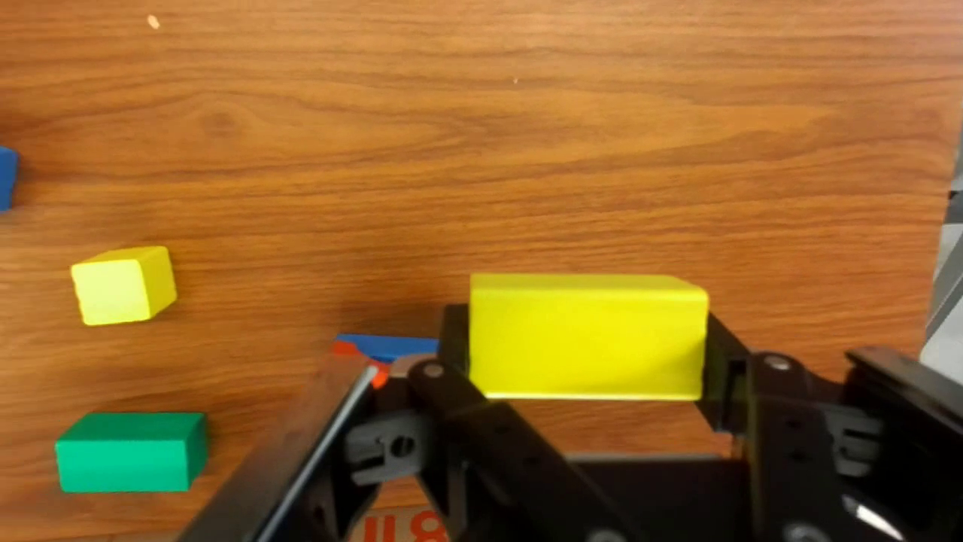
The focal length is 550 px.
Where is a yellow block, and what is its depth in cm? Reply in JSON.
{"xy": [589, 336], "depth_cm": 14.5}
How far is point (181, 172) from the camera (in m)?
0.264
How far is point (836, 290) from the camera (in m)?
0.312
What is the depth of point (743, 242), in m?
0.300
